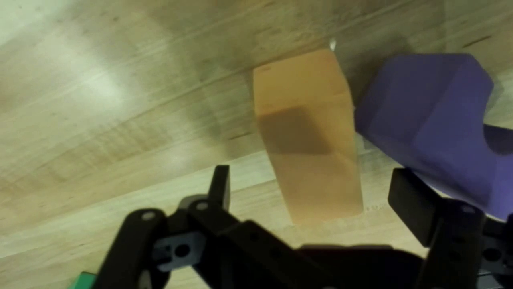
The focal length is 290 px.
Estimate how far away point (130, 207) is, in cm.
20.7
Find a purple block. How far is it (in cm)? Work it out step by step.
Location: (419, 113)
Endpoints: (424, 174), (488, 75)
Size in the image = √((488 − 424)² + (174 − 75)²) = 118 px
Physical size ≈ 4.6 cm
Depth = focal length × physical size / size in the image = 290 × 4.6 / 118 = 11.3 cm
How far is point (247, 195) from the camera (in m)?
0.197
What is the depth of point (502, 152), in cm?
11.1
